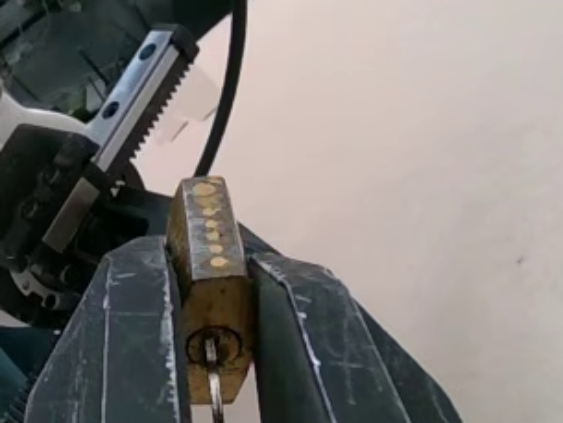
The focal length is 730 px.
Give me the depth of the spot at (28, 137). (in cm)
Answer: about 17.5 centimetres
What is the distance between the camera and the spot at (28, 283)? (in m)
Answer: about 0.174 metres
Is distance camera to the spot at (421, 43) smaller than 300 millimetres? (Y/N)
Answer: N
